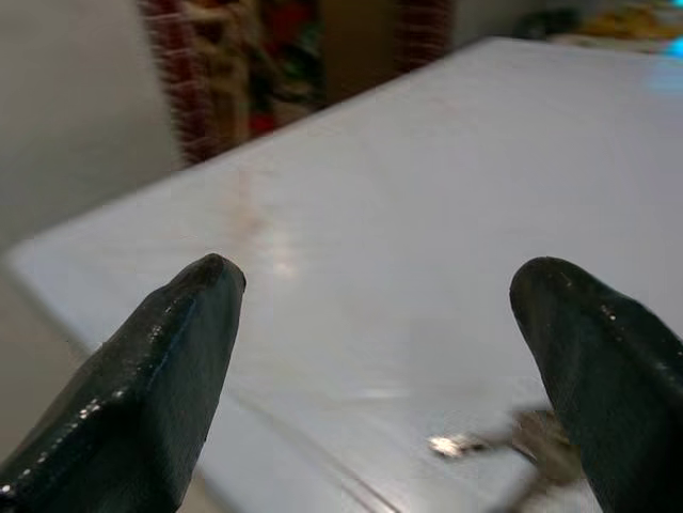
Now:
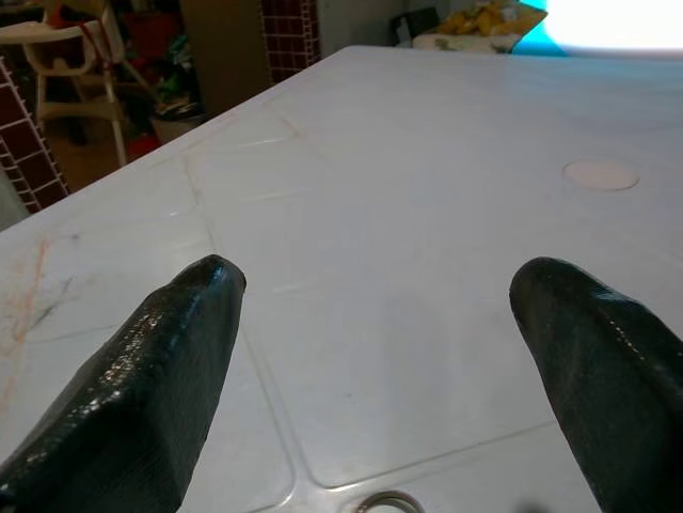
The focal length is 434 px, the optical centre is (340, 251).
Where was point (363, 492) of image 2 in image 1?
hidden
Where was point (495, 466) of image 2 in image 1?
out of view
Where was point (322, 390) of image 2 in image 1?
hidden
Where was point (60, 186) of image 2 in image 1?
[209, 143]
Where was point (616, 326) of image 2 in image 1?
on the gripper
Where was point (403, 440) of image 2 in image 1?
hidden
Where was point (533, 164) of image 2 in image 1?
out of view
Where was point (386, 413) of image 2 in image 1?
hidden
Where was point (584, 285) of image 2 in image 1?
on the gripper
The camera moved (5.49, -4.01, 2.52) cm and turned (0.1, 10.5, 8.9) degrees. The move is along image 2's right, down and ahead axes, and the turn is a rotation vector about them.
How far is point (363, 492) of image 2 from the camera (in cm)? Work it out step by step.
Match in image 1: hidden, so can't triangulate
Estimated depth: about 15.5 cm
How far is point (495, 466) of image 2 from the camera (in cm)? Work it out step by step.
Match in image 1: out of view, so can't triangulate
Estimated depth: about 15.8 cm
